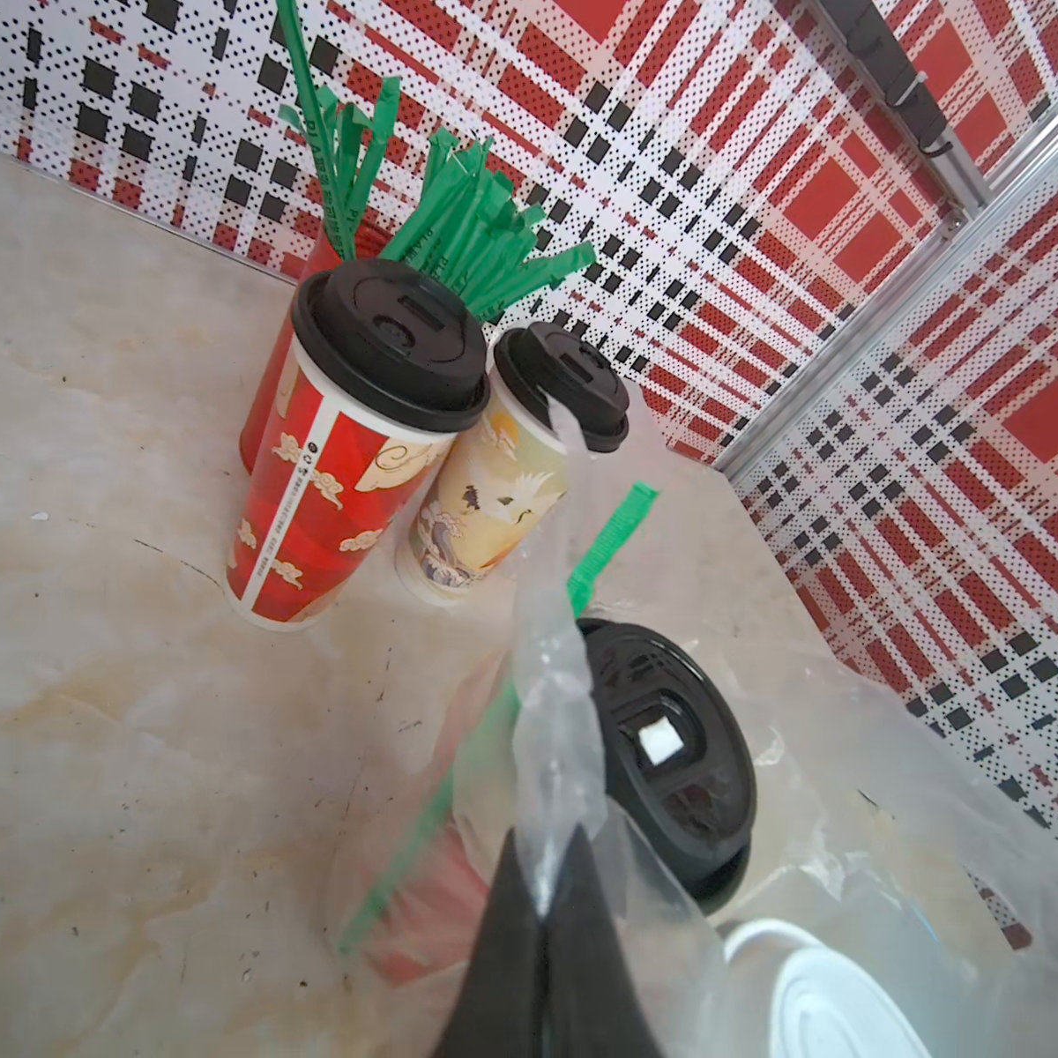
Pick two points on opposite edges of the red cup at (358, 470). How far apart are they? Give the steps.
Real size ~ 17.7 cm
Edge pixels: (321, 612), (411, 268)
Apparent size = sqrt((411 - 321)**2 + (612 - 268)**2) = 356 px
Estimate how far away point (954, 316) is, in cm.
77.5
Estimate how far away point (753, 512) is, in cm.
95.7
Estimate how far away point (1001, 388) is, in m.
0.719
